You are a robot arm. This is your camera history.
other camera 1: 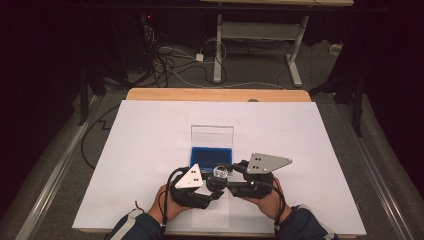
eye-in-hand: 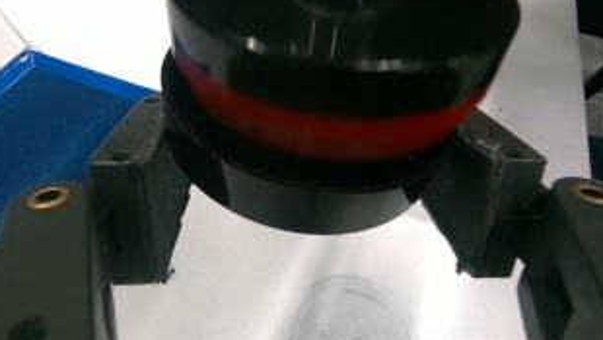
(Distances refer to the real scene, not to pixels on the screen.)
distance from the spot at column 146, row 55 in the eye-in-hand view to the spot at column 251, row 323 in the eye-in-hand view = 0.149 m
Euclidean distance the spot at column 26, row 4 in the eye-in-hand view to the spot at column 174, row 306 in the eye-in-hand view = 0.214 m
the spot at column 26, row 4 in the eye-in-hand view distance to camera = 0.239 m
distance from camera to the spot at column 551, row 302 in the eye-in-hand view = 0.074 m
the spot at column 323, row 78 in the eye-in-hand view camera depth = 0.061 m
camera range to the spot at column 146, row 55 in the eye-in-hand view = 0.216 m
